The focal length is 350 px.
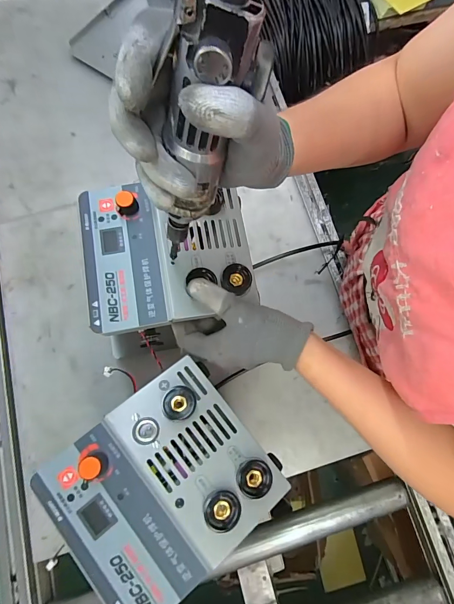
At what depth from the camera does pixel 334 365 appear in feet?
1.03

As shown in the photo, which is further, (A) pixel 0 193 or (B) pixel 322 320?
(A) pixel 0 193

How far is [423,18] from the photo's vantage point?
2.690ft

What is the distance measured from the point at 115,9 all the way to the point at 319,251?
72.5cm

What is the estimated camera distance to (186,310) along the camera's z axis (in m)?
0.34

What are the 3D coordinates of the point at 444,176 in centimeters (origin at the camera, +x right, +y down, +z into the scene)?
(14.7, -8.4, 21.8)

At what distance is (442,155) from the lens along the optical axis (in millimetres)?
220

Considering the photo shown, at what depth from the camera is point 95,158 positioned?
0.73 m

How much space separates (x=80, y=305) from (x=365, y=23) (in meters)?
0.95

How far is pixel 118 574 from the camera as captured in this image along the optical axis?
291 millimetres

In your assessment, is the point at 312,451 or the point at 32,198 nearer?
the point at 312,451

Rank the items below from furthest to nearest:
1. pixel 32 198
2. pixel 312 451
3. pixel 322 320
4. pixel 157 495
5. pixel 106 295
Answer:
pixel 32 198 → pixel 322 320 → pixel 312 451 → pixel 106 295 → pixel 157 495

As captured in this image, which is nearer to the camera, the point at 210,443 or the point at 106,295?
the point at 210,443

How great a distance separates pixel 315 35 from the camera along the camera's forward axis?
32.60 inches

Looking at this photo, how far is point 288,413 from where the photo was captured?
591 mm

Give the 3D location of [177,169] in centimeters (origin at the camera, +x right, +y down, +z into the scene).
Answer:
(-2.8, -8.2, 22.0)

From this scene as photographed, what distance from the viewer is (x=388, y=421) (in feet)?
1.00

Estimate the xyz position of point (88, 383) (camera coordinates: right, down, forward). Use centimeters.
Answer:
(-23.0, 14.1, 62.7)

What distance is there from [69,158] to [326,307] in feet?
1.95

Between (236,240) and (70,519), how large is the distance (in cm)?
29.2

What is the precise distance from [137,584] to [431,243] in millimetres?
346

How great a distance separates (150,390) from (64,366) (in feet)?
1.23

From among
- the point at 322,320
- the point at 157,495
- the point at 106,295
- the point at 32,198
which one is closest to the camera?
the point at 157,495
